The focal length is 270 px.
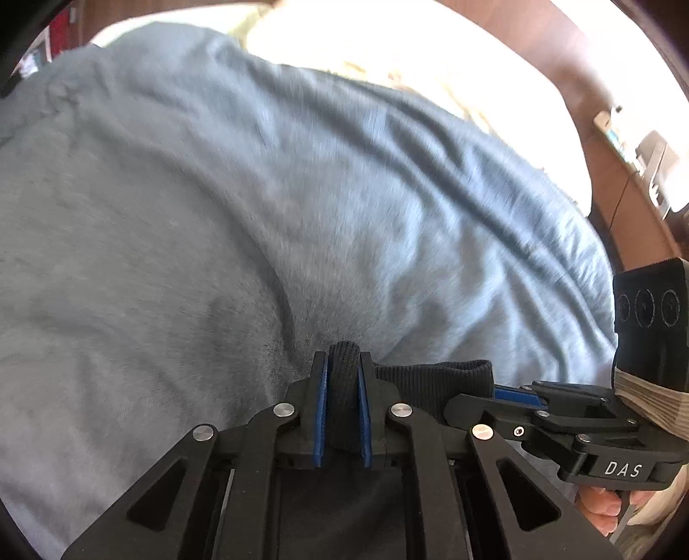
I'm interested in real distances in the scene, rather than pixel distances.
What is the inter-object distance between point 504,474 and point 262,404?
0.11 meters

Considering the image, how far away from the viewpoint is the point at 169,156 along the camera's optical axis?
0.15 metres

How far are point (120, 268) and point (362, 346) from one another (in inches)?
6.07

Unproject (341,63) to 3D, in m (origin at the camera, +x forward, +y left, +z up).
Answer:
(0.239, 0.000, 0.284)

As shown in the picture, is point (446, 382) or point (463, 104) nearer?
point (446, 382)

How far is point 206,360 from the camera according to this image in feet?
0.40

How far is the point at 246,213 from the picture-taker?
0.504 ft

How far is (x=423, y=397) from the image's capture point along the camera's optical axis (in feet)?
0.41

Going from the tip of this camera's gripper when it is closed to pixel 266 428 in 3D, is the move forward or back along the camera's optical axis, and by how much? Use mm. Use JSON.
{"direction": "back", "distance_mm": 61}

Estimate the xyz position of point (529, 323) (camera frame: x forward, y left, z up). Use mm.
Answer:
(200, -173, -29)

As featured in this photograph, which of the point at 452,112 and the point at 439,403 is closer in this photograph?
the point at 439,403

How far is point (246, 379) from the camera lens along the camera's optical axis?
0.12m

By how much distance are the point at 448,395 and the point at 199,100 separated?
30.6 centimetres

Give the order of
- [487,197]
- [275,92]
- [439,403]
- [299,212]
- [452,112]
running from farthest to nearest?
1. [452,112]
2. [487,197]
3. [275,92]
4. [299,212]
5. [439,403]

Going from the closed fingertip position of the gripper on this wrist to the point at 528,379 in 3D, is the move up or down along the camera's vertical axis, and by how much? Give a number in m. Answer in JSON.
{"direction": "down", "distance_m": 0.041}

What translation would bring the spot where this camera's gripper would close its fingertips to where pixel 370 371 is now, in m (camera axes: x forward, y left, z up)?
(-0.024, -0.013, 0.002)

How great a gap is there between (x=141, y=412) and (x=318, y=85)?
11.50 inches

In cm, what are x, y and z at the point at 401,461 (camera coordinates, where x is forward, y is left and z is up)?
(6.7, -1.8, -5.1)

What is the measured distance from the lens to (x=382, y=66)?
9.40 inches

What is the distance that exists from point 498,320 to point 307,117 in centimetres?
24.3

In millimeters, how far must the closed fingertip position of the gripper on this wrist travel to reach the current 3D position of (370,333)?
33

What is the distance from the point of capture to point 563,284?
0.23 m

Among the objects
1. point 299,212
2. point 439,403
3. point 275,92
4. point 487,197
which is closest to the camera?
point 439,403

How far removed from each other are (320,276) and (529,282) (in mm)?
207

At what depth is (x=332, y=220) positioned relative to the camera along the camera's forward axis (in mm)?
177

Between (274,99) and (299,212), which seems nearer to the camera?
(299,212)

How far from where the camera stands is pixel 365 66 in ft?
0.79
